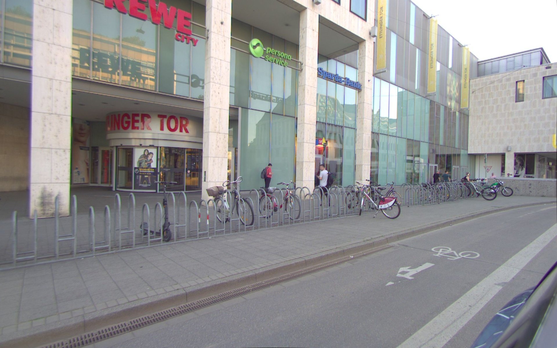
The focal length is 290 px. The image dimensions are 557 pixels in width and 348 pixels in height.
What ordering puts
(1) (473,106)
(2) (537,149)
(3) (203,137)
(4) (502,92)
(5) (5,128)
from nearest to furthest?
(3) (203,137), (5) (5,128), (2) (537,149), (4) (502,92), (1) (473,106)

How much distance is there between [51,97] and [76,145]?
1208cm

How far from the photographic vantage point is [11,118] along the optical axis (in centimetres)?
1423

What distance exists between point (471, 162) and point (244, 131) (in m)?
39.9

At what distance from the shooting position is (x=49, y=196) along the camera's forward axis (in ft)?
25.7

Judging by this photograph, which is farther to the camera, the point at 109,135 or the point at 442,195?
the point at 109,135

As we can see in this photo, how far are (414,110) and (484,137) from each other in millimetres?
16815

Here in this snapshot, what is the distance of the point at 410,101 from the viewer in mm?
27771

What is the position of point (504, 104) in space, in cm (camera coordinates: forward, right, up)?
(3622, 2890, 797)

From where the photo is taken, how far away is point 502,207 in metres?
12.0

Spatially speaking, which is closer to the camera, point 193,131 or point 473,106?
point 193,131

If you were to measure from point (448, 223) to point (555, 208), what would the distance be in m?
8.46

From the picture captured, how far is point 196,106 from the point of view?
14.4 metres

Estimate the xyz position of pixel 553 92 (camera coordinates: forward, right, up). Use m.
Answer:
(32.98, 31.86, 8.62)

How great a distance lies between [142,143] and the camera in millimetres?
15090

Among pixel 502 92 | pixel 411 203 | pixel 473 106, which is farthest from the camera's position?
pixel 473 106

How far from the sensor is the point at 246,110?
15.8 m

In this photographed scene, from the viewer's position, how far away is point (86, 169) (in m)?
18.9

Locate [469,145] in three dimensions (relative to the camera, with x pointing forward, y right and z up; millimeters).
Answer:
(39080, 26425, 3331)

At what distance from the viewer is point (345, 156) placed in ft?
70.7

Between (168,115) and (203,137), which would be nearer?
(203,137)

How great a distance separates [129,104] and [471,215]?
1477cm

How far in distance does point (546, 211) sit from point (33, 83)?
1805cm
